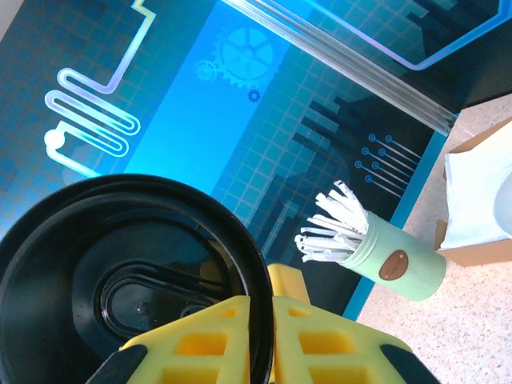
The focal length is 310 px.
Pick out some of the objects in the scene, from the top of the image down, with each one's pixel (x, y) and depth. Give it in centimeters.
cardboard box: [490, 253]; 42.3 cm
green cup: [389, 256]; 50.3 cm

